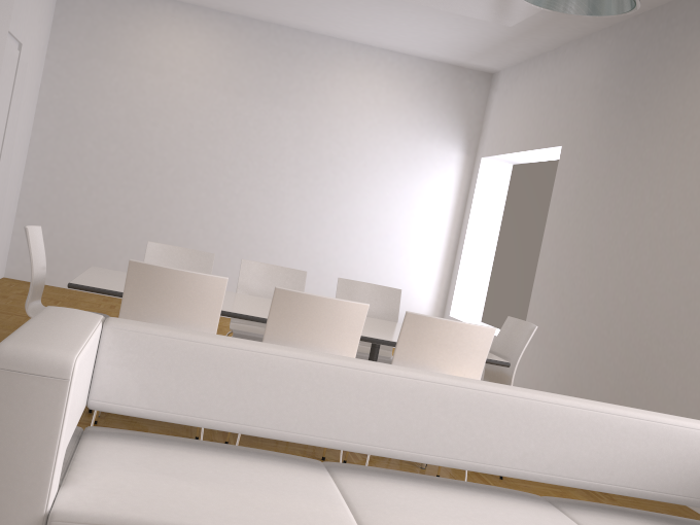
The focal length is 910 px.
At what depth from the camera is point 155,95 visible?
1044 centimetres

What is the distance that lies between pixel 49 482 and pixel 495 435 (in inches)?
55.2

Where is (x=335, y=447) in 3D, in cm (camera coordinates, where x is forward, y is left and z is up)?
(276, 5, -56)

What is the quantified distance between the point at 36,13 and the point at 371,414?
307 inches

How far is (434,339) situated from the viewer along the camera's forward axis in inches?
179

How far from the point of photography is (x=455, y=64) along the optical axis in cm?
1100

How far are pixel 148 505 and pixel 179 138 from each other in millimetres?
8745

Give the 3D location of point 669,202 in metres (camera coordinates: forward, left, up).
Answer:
(6.62, -2.28, 0.43)

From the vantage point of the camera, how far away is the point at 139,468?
2403mm

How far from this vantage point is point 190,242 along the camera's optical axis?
1062cm

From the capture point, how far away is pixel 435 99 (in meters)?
11.1

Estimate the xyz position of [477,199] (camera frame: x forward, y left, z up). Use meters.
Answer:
(10.99, -1.52, 0.76)

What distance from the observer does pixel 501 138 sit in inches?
409

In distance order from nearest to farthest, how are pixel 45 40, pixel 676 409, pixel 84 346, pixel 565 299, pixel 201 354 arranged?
1. pixel 84 346
2. pixel 201 354
3. pixel 676 409
4. pixel 565 299
5. pixel 45 40

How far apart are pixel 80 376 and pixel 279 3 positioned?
8031mm

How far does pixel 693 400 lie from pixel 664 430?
315 centimetres

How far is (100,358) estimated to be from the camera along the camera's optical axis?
2.63 meters

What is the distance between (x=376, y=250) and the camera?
11034 millimetres

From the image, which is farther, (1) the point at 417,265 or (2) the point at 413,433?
(1) the point at 417,265

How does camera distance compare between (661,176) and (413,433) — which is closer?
(413,433)

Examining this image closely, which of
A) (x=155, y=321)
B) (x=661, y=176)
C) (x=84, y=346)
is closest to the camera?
(x=84, y=346)

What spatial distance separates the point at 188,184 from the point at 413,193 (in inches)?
106

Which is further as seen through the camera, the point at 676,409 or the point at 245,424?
the point at 676,409
